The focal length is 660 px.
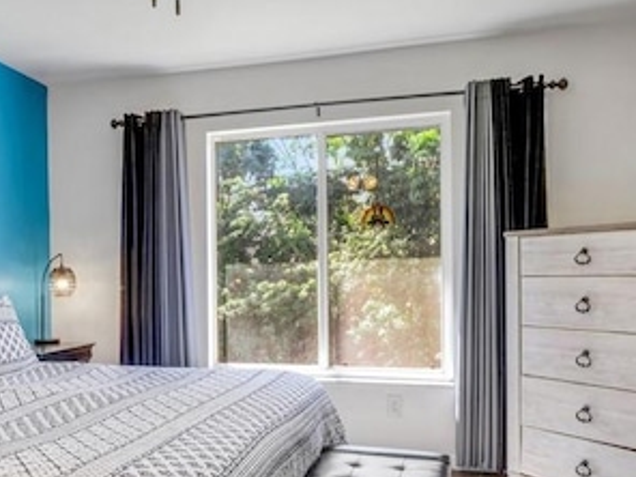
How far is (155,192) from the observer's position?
13.5ft

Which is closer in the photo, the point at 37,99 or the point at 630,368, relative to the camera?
the point at 630,368

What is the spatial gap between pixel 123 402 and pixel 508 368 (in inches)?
86.8

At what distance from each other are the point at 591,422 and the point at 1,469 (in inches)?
107

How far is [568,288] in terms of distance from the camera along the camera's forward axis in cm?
331

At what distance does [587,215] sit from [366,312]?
50.8 inches

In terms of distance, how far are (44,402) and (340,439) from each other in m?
1.31

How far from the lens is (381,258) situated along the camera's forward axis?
412 centimetres

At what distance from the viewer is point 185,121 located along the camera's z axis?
14.0ft

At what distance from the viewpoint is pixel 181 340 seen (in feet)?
13.2

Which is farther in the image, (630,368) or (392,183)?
(392,183)

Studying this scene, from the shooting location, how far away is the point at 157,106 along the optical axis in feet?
14.1

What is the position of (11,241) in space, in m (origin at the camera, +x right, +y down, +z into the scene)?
(-1.90, 0.01, 3.91)

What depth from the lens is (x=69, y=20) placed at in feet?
11.0

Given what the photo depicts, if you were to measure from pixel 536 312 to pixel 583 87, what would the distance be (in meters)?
1.29

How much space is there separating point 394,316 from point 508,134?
1180 mm

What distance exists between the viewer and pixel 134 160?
4158 mm

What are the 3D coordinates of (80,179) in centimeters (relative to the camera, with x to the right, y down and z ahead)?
(-160, -40, 434)

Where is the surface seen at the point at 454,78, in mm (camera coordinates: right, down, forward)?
(728, -872, 4016)

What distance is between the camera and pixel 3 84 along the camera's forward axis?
393 centimetres
